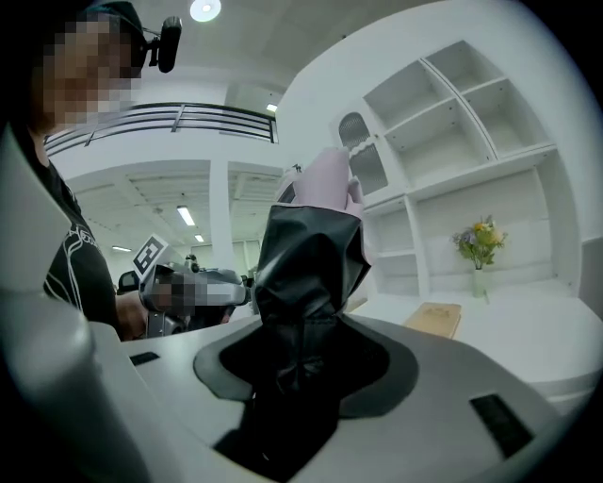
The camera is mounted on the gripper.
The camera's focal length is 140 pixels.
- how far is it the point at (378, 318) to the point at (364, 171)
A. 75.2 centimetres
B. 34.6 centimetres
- A
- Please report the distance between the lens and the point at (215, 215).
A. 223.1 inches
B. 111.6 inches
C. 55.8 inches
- C
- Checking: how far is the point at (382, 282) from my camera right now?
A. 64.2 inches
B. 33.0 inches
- B
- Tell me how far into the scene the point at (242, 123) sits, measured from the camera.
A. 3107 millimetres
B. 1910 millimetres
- B
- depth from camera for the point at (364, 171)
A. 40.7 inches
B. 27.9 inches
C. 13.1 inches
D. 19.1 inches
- B
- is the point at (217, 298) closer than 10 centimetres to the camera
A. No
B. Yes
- A
